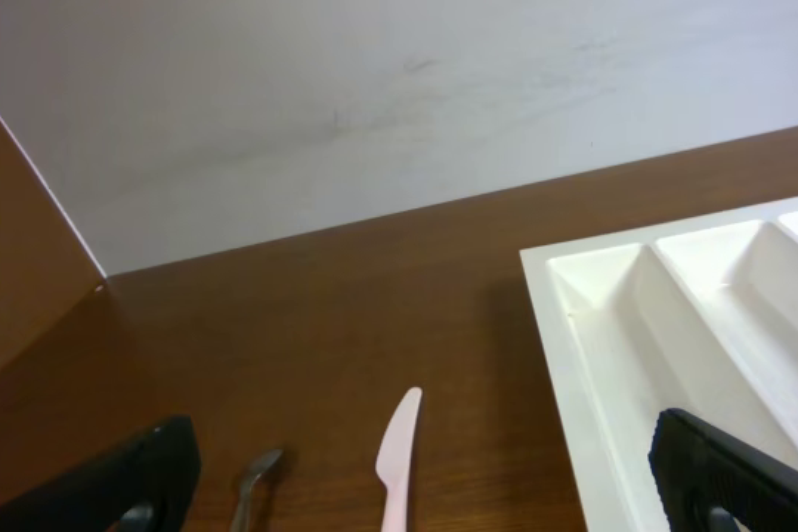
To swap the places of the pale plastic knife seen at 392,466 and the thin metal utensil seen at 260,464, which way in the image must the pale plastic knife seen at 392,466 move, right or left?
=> Left.
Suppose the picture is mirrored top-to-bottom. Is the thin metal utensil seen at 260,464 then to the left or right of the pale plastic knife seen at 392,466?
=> Left.
